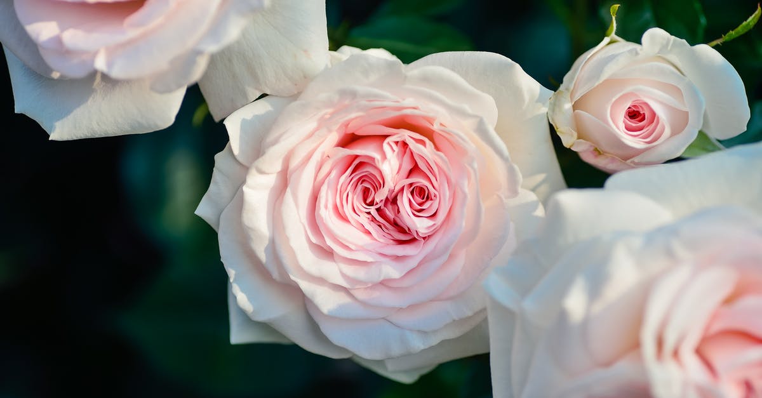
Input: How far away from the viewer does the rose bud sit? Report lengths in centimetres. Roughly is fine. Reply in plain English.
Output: Its depth is about 26 cm.
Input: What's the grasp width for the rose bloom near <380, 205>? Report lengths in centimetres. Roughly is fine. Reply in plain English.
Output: I'd estimate 9 cm.
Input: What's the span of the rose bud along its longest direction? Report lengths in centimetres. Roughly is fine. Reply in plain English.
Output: My estimate is 5 cm.
